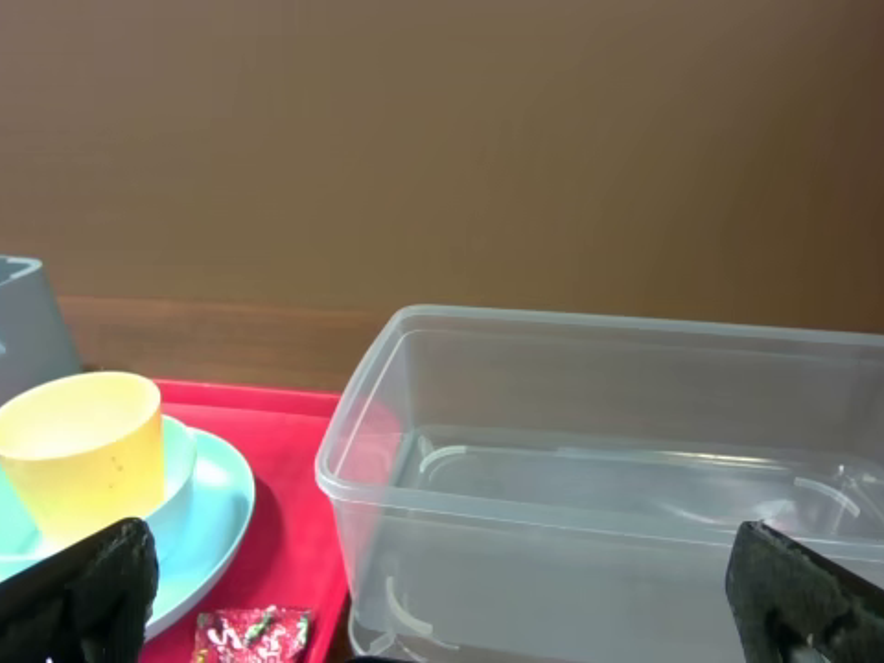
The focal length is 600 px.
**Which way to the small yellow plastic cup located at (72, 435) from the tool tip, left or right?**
left

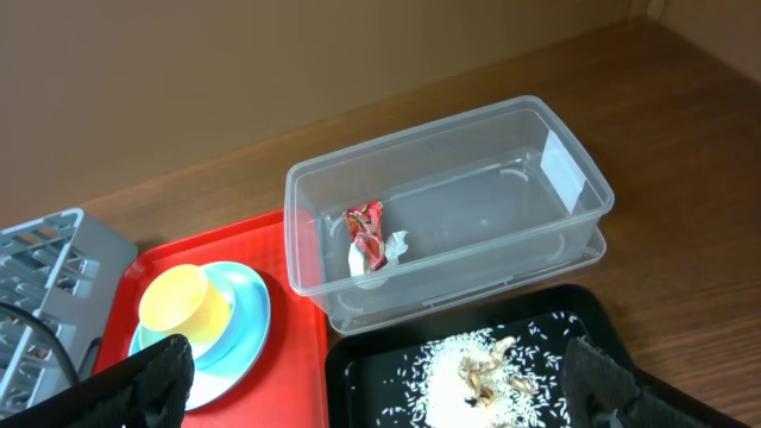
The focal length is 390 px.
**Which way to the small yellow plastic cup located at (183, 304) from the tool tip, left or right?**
left

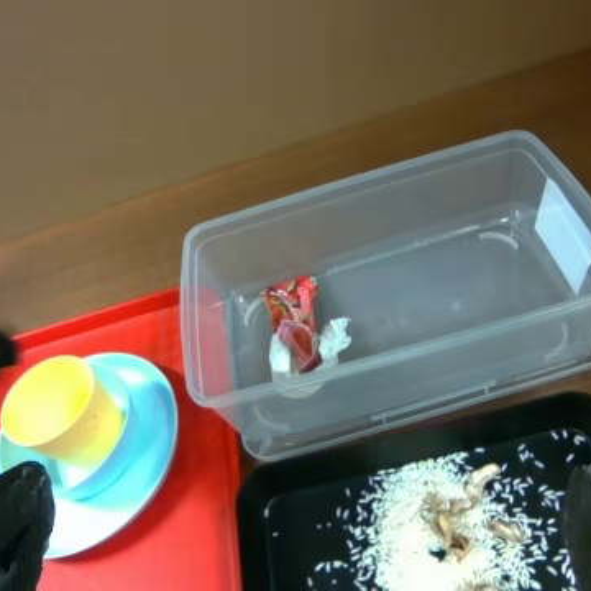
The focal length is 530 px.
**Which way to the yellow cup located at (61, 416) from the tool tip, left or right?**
left

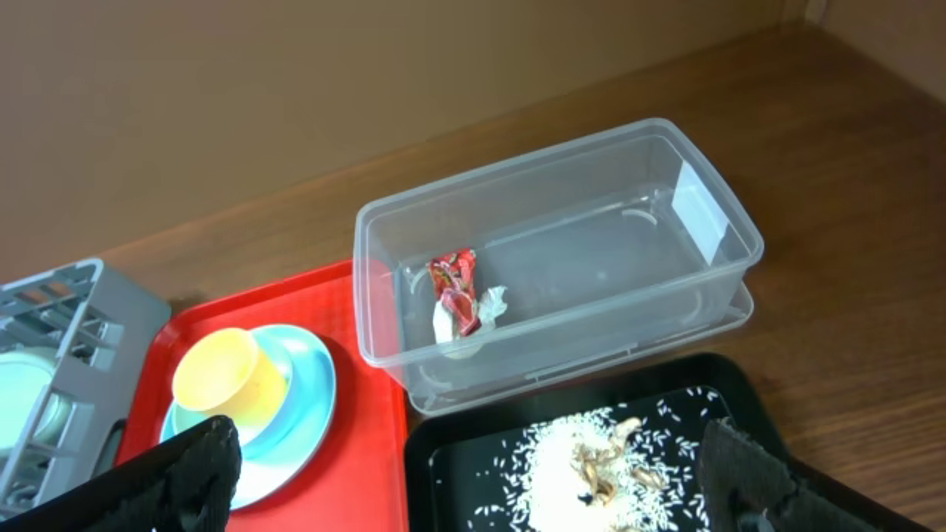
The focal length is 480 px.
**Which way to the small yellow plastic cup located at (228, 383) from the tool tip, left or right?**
left

